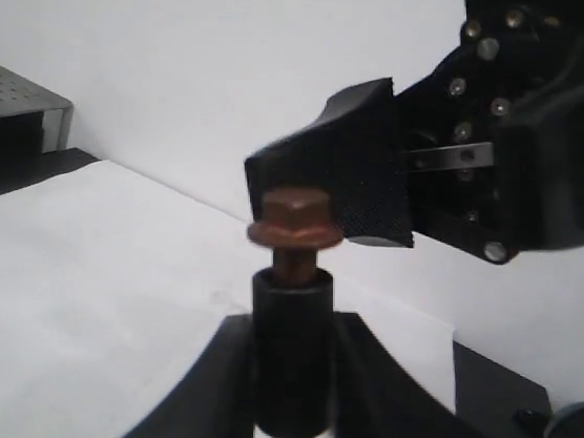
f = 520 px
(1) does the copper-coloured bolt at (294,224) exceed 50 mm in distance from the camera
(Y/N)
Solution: Y
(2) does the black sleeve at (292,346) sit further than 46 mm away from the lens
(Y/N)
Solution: Y
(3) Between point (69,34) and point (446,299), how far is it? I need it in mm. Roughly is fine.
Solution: approx 668 mm
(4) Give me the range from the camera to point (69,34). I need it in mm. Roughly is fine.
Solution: The camera is 766 mm from point (69,34).
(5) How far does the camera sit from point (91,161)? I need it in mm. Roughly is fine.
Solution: Roughly 803 mm from the viewpoint.
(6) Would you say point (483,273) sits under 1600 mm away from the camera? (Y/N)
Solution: Y
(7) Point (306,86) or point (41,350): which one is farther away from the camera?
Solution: That's point (306,86).
